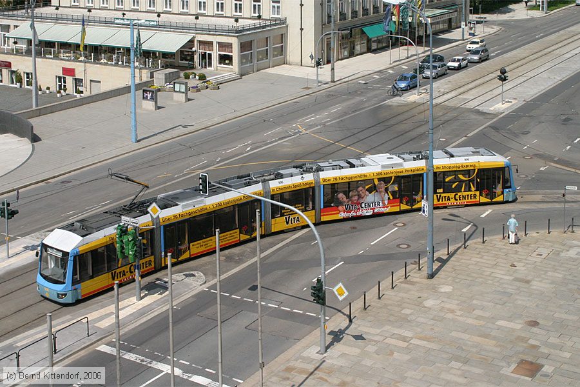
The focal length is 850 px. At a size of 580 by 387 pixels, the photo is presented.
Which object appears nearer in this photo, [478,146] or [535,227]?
[535,227]

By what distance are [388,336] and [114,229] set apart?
40.9ft

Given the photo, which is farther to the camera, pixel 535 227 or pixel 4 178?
pixel 4 178

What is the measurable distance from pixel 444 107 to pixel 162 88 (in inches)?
1021

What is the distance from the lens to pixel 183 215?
127 ft

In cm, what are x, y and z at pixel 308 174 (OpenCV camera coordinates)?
(94, -97, 4362)

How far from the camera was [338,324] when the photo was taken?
1303 inches

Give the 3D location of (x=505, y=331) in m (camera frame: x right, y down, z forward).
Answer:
(8.10, 5.19, 32.00)

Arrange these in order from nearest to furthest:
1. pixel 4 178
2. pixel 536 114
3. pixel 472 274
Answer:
pixel 472 274
pixel 4 178
pixel 536 114

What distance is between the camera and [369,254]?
133 ft

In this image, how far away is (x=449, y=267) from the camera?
3872cm

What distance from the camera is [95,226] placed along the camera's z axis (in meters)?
35.9

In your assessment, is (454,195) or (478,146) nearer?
(454,195)

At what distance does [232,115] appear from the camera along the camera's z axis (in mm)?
69625

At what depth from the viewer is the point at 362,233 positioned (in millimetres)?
43500

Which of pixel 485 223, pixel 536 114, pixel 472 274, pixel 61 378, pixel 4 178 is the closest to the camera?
pixel 61 378

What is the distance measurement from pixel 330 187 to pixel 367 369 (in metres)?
16.4

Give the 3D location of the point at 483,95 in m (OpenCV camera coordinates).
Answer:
(17.07, -8.61, 75.12)

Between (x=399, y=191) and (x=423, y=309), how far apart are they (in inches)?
490

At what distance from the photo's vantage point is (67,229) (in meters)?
35.5

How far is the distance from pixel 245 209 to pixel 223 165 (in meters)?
14.3

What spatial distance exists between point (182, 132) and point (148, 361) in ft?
117

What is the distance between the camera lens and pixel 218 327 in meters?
29.2
